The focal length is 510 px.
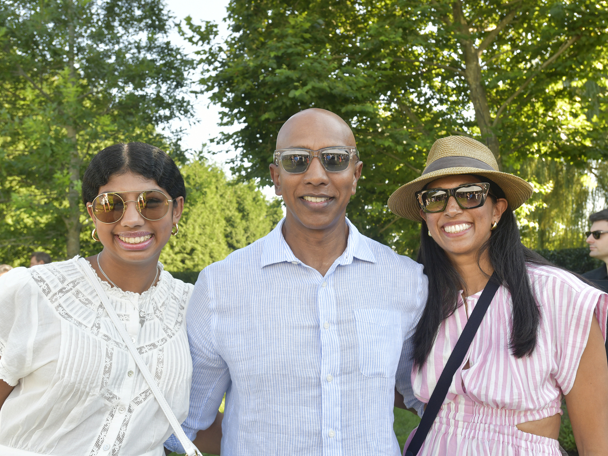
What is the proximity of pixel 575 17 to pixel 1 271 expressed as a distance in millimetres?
10516

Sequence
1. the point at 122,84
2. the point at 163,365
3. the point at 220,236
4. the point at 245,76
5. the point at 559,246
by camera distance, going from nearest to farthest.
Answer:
the point at 163,365
the point at 245,76
the point at 122,84
the point at 559,246
the point at 220,236

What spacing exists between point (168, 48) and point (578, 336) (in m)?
11.8

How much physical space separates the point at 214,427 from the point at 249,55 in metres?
8.48

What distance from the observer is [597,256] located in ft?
16.1

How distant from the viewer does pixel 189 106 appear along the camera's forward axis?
40.4ft

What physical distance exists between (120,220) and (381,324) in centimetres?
120

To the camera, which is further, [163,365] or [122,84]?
[122,84]

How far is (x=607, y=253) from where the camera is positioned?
190 inches

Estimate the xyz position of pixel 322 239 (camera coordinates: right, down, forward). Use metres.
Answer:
(0.09, 0.05, 2.40)

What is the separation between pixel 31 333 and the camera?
187cm

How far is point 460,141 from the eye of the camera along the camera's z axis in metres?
2.65

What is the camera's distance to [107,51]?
11.3m

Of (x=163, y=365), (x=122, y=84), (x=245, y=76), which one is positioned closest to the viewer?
(x=163, y=365)

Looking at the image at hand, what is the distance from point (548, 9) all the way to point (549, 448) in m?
8.88

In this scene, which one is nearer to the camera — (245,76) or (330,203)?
(330,203)

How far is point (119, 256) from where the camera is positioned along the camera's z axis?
2.17 meters

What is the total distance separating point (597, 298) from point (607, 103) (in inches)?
456

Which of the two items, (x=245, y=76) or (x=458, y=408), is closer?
(x=458, y=408)

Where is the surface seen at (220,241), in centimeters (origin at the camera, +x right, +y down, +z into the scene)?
(-469, 78, 2892)

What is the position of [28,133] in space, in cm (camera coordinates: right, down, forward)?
(-504, -172, 954)

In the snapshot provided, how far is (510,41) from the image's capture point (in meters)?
11.8

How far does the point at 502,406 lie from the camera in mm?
2179
